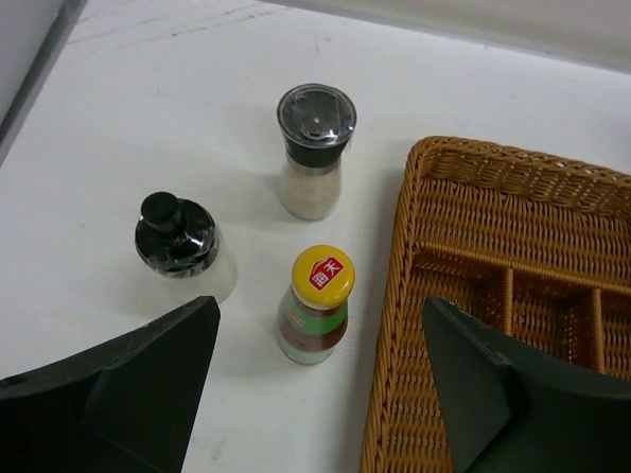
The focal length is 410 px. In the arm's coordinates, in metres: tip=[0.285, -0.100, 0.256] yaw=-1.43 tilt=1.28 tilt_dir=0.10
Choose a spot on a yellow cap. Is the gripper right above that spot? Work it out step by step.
Yellow cap: at (323, 275)
Going straight down, the gripper lands at: (290, 382)
Gap right in the image: about 0.009 m
Gap up in the image: about 0.033 m
Image right, in the arm's axes = (cos(yaw), sin(yaw)) = (cos(-1.43), sin(-1.43)) = (0.140, -0.990)
Image up, in the arm's axes = (-sin(yaw), cos(yaw)) = (0.990, 0.140)
Move = gap right * image right + gap up * image up = 0.009 * (0.140, -0.990) + 0.033 * (0.990, 0.140) = (0.034, -0.004) m
Target = tip + move = (0.285, -0.100) + (0.034, -0.004) = (0.319, -0.104) m
Distance to move = sqrt(0.034^2 + (-0.004)^2) = 0.034 m
Lined up (within 0.02 m)? 0.034 >= 0.02, so no
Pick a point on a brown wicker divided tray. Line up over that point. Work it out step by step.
Brown wicker divided tray: at (555, 248)
Going straight down, the gripper lands at: (290, 382)
Gap right in the image: about 0.277 m
Gap up in the image: about 0.138 m
Image right, in the arm's axes = (cos(yaw), sin(yaw)) = (cos(-1.43), sin(-1.43)) = (0.140, -0.990)
Image up, in the arm's axes = (-sin(yaw), cos(yaw)) = (0.990, 0.140)
Move = gap right * image right + gap up * image up = 0.277 * (0.140, -0.990) + 0.138 * (0.990, 0.140) = (0.175, -0.255) m
Target = tip + move = (0.285, -0.100) + (0.175, -0.255) = (0.460, -0.355) m
Distance to move = sqrt(0.175^2 + (-0.255)^2) = 0.309 m
Lined up before the move (within 0.02 m)? 0.309 >= 0.02, so no
